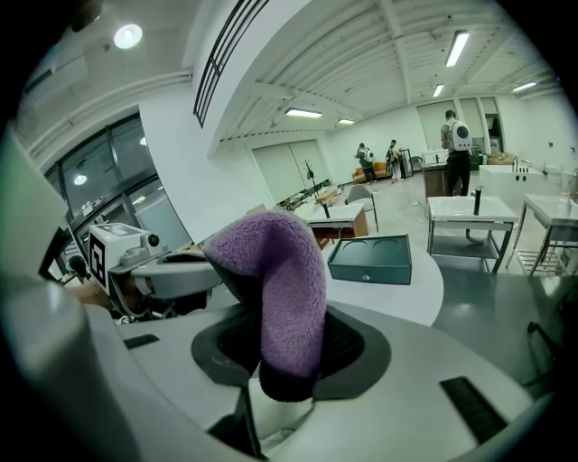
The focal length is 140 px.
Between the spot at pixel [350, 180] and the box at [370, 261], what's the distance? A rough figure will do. 6.1 meters
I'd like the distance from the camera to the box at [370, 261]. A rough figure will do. 0.4 meters
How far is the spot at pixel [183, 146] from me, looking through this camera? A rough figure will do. 2.3 meters
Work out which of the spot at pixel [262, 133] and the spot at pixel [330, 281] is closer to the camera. the spot at pixel [330, 281]
